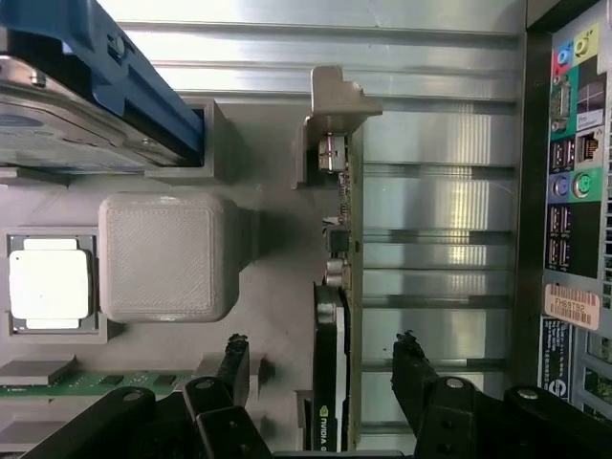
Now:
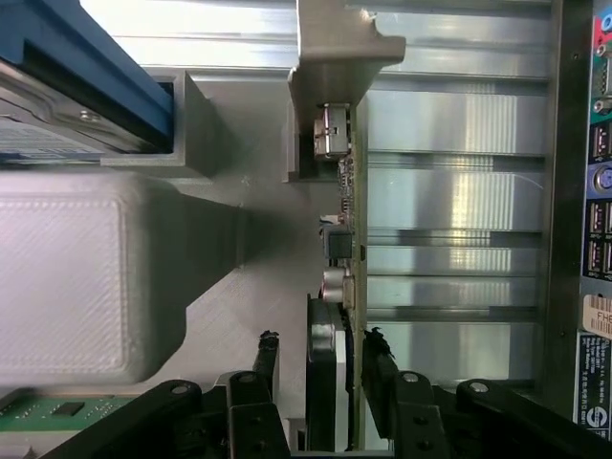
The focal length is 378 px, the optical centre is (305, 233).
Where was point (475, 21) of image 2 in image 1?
[455, 51]
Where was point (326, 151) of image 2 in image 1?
[329, 168]
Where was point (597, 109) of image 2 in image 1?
[554, 128]
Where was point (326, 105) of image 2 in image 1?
[329, 134]
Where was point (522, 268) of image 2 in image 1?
[495, 262]
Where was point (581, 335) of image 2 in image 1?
[544, 318]
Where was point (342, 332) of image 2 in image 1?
[342, 308]
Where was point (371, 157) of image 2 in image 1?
[366, 167]
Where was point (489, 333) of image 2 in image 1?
[468, 318]
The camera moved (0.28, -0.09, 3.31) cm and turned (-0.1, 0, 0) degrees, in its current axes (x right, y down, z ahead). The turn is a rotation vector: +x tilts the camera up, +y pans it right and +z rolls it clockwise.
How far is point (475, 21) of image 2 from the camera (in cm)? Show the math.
Match in image 1: (455, 51)
Lens distortion: small
With the camera's turn undone = (455, 51) rotated by (0.1, 0, 0) degrees = (455, 50)
Shift in y = 50 - 21 = 29 px
Pixels from centre = 50 - 233 = -183 px
Depth = (focal length * move down - pixels from centre * move ahead) / shift = (378 * (-0.09) - (-183) * 3.31) / 29 = (-34.02 - (-605.73)) / 29 = 571.71 / 29 = 19.7 cm
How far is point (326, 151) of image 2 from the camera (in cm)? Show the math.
Match in image 1: (329, 168)
Lens distortion: small
With the camera's turn undone = (329, 168) rotated by (0.1, 0, 0) degrees = (329, 167)
Shift in y = 167 - 151 = 16 px
Pixels from centre = 167 - 233 = -66 px
Depth = (focal length * move down - pixels from centre * move ahead) / shift = (378 * (-0.09) - (-66) * 3.31) / 16 = (-34.02 - (-218.46)) / 16 = 184.44 / 16 = 11.5 cm
